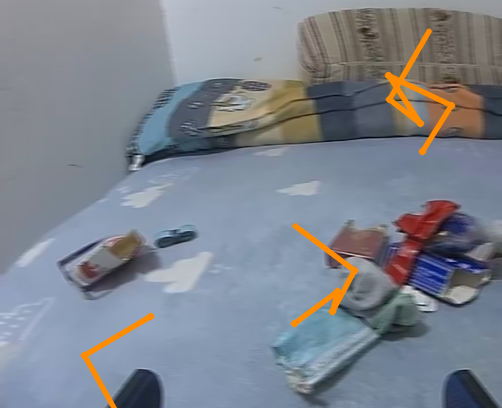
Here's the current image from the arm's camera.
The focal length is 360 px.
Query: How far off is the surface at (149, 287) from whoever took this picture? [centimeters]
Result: about 46.2 centimetres
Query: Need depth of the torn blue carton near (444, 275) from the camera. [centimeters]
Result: about 31.7 centimetres
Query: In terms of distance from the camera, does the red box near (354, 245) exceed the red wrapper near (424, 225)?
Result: yes
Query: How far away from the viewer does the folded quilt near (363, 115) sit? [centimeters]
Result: about 93.4 centimetres
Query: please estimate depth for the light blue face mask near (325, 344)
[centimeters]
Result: about 27.9 centimetres
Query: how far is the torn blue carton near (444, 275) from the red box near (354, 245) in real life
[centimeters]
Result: about 11.4 centimetres
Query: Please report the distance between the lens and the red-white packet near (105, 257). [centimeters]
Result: about 48.1 centimetres
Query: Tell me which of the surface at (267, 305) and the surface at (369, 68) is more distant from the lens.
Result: the surface at (369, 68)
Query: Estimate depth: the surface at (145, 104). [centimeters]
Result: about 123.6 centimetres
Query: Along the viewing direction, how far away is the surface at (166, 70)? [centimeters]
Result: about 137.3 centimetres
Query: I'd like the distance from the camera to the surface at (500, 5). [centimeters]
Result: about 94.2 centimetres
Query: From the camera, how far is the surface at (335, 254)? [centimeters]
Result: about 39.9 centimetres
